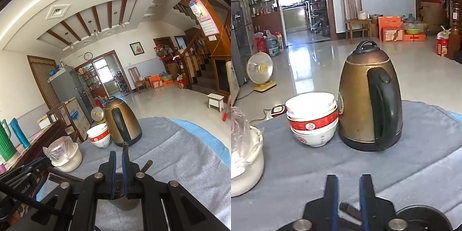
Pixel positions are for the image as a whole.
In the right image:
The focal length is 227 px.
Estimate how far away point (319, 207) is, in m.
0.090
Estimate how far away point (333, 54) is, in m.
3.532
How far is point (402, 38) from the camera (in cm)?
397.0
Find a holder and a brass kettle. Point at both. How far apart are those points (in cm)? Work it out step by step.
Holder: at (422, 215), depth ≈ 26.0 cm
Brass kettle: at (370, 106), depth ≈ 46.4 cm
Gap across the image ≈ 15.9 cm
Depth gap = 46.4 - 26.0 = 20.4 cm
Total distance = √(gap across the image² + depth gap²) = √(15.9² + 20.4²) = 25.9 cm
